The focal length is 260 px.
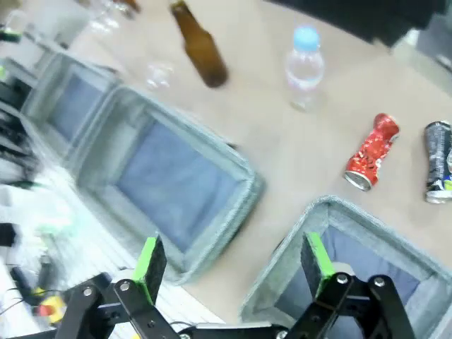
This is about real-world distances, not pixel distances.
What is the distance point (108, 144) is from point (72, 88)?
1.001ft

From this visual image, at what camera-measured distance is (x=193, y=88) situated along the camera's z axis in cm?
50.2

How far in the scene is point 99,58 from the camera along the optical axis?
0.609 metres

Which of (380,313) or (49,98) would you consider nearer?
(380,313)

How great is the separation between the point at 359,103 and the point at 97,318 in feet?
1.562

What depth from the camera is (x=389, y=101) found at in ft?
1.291

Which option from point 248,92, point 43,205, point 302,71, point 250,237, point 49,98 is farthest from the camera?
point 43,205

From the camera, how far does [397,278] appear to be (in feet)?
1.050

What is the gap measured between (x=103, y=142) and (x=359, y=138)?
46.9 cm

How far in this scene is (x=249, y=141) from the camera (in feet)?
1.467

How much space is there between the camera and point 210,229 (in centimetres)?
41.5

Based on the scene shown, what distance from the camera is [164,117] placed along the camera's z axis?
1.493 ft

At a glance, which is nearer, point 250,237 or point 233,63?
point 250,237

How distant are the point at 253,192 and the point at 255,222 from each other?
8.2 cm

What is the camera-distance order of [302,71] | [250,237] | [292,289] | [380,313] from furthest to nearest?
1. [250,237]
2. [292,289]
3. [302,71]
4. [380,313]

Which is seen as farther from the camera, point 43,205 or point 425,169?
point 43,205

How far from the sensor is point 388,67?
0.404m

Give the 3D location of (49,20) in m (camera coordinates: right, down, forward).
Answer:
(-1.327, -1.155, 1.317)

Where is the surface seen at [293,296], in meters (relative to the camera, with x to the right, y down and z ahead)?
(0.107, 0.192, 0.363)

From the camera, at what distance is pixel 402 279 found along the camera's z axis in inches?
12.45

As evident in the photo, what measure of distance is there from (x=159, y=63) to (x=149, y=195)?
0.305 meters

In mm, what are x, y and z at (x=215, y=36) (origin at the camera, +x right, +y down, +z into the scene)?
(-24, -309, 517)
